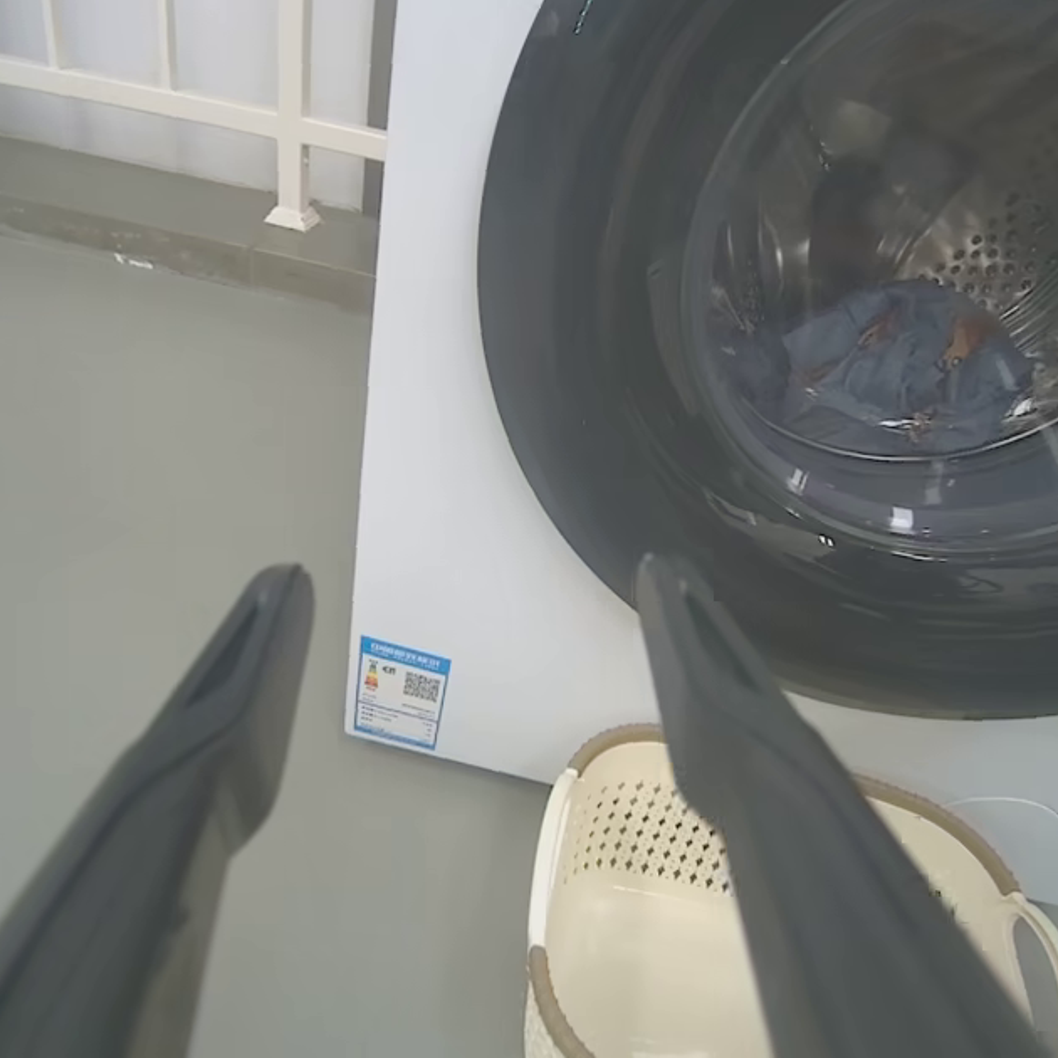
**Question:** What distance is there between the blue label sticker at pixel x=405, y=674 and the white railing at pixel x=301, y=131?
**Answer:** 78.7 centimetres

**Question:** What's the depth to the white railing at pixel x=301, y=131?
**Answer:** 107.2 centimetres

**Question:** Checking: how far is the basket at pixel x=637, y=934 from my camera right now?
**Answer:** 52.6 centimetres

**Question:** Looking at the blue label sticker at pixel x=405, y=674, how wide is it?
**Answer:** 6.3 centimetres

